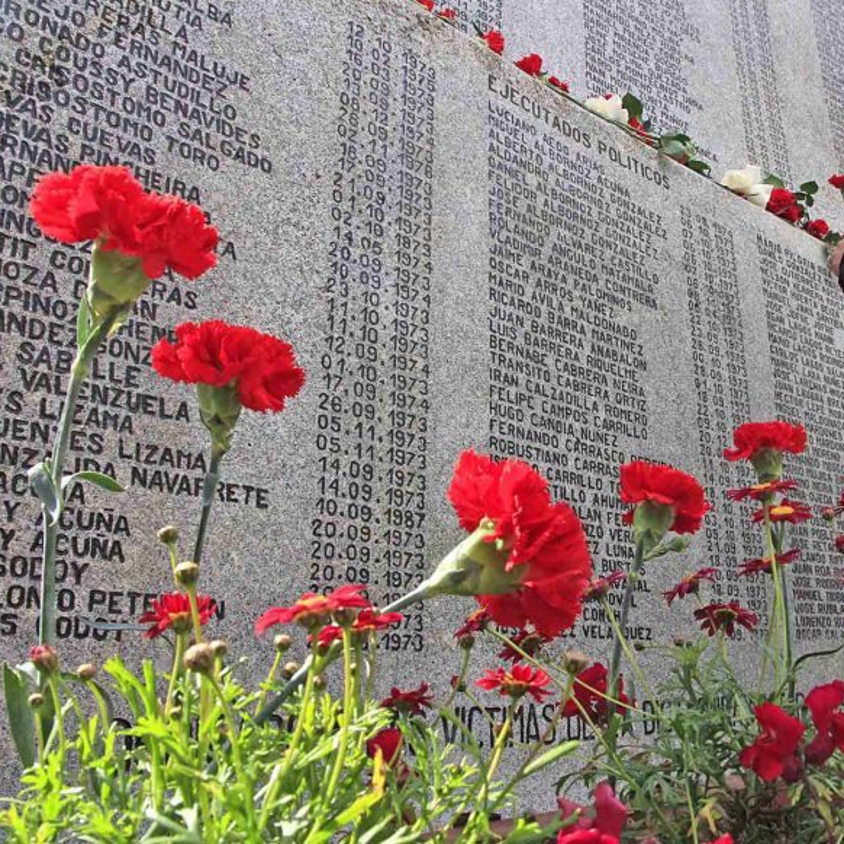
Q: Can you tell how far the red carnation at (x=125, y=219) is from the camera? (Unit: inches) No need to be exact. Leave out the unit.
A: 17
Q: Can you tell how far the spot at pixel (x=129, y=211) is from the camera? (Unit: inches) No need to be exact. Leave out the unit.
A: 17
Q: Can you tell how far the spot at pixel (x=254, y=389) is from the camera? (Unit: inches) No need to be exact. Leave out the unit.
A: 18
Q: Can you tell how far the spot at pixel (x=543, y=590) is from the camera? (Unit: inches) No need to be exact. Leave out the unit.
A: 16
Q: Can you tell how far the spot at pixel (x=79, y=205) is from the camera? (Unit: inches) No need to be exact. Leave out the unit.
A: 17
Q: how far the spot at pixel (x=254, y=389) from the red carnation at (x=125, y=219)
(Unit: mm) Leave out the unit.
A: 81
